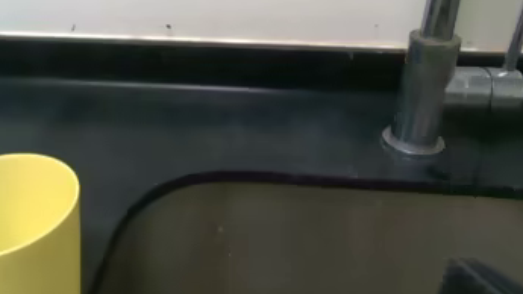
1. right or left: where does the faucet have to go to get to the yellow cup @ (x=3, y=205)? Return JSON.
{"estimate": "left"}
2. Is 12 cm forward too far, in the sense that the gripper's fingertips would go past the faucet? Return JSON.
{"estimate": false}
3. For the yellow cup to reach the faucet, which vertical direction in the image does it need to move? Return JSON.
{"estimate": "up"}
